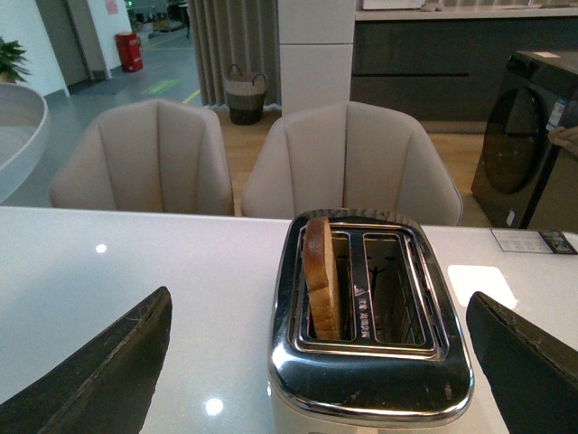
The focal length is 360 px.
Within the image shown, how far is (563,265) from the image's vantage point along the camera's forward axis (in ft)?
2.051

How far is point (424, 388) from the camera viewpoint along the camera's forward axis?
0.239m

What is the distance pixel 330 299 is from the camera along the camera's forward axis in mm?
304

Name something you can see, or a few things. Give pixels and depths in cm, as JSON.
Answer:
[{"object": "toaster", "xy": [370, 363], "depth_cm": 25.6}, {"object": "bread", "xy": [318, 276], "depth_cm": 29.3}]

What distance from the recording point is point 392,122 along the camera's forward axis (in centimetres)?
85.5

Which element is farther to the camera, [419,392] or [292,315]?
[292,315]

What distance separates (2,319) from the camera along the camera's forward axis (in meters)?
0.541

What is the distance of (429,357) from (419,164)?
647mm

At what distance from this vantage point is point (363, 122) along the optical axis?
0.865m

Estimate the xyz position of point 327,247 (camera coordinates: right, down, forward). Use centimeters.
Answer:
(3.4, 2.4, 32.4)

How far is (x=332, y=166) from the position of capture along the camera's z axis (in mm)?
881

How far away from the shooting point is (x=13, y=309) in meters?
0.557

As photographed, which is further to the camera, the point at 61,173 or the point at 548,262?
the point at 61,173

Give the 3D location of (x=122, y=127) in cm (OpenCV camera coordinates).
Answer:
(-43.9, -24.7, 94.2)

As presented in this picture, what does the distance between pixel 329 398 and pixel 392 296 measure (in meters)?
0.198

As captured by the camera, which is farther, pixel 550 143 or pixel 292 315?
pixel 550 143

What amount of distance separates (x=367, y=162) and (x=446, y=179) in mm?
185
